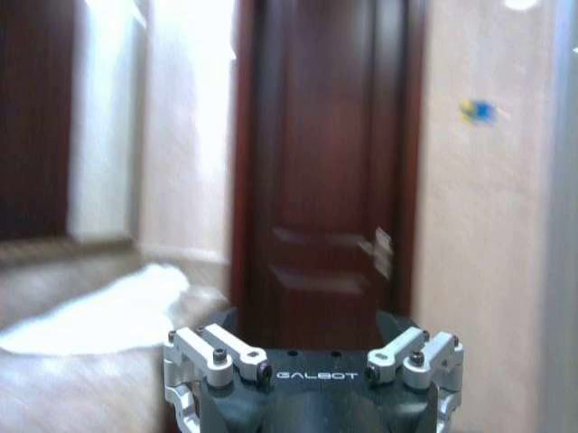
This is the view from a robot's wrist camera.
Prompt: Please report the distance between the lens and the surface at (447, 228).
Options: 2.41 meters | 1.26 meters | 0.66 meters
Response: 1.26 meters

Prompt: depth of the surface at (203, 107)
Options: 1.36 meters | 0.75 meters
Response: 1.36 meters

Prompt: I need to know if the surface at (113, 406) is closer than 0.34 meters to the camera.
Options: Yes | No
Response: No

Prompt: Which object has the greater depth, the surface at (121, 404) or the surface at (511, 375)?
Options: the surface at (121, 404) | the surface at (511, 375)
Response: the surface at (511, 375)

Prompt: is the surface at (370, 105) closer than 0.8 meters to the camera
Options: No | Yes
Response: No

Prompt: Along the viewing direction, how far away is the surface at (516, 233)?
Options: 1.24 meters | 0.63 meters | 1.75 meters | 0.88 meters
Response: 1.24 meters

